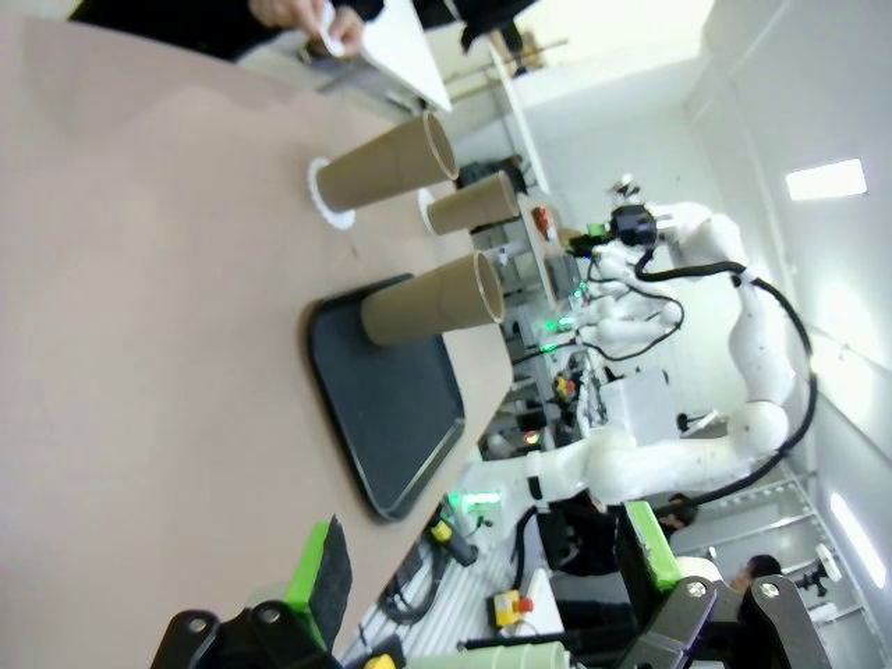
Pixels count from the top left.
**Question:** Actual length of the cup at (456, 296), please.
**Answer:** Probably 17.2 cm.

**Question:** 4 cm of clearance, enough for the cup at (456, 296)? Write 1 for yes and 0 for no.
**Answer:** 0

**Question:** From the cup at (456, 296), how far is the black tray at (395, 404)?
**Answer:** It comes to 17.0 cm.

